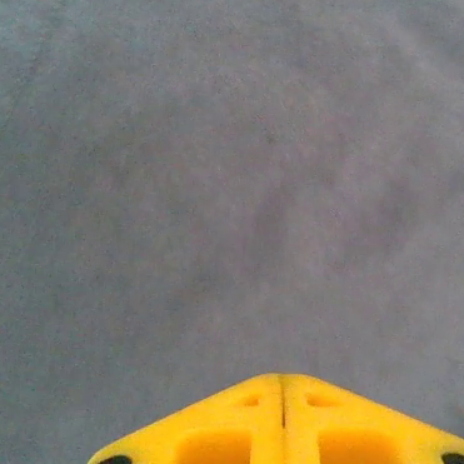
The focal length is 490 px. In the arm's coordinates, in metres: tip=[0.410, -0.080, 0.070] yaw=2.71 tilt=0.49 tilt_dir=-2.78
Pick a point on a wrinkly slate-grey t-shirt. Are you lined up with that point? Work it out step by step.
Wrinkly slate-grey t-shirt: at (204, 151)
Going straight down, the gripper lands at: (218, 321)
Error right in the picture ~ -0.003 m
Error up in the picture ~ 0.047 m
Picture right, in the arm's axes = (cos(yaw), sin(yaw)) = (cos(2.71), sin(2.71)) = (-0.908, 0.418)
Picture up, in the arm's axes = (-sin(yaw), cos(yaw)) = (-0.418, -0.908)
Move = error right * picture right + error up * picture up = -0.003 * (-0.908, 0.418) + 0.047 * (-0.418, -0.908) = (-0.017, -0.044) m
Target = tip + move = (0.410, -0.080) + (-0.017, -0.044) = (0.393, -0.124) m
Length of the move = sqrt((-0.017)**2 + (-0.044)**2) = 0.047 m
Lined up (within 0.02 m)? 0.047 >= 0.02, so no
